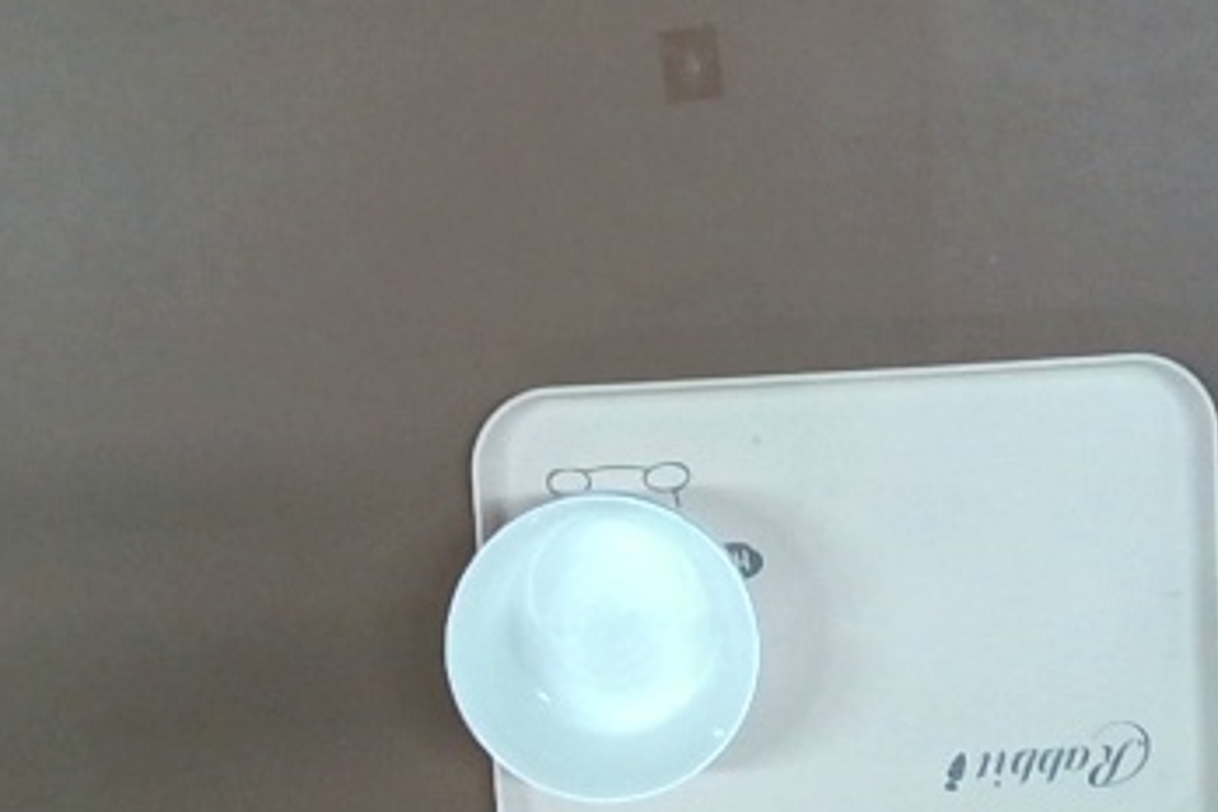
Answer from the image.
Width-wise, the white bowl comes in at 12 centimetres.
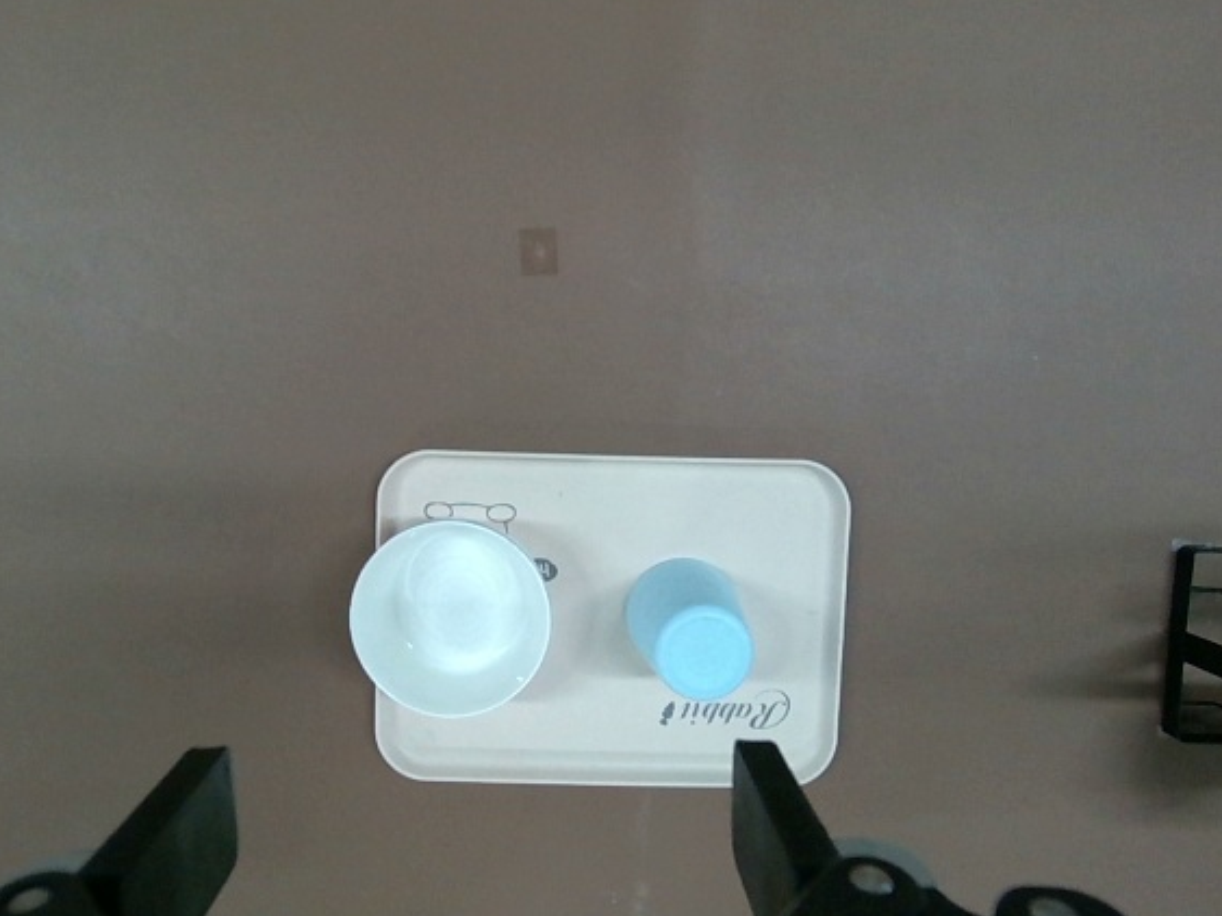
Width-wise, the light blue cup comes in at 6 centimetres.
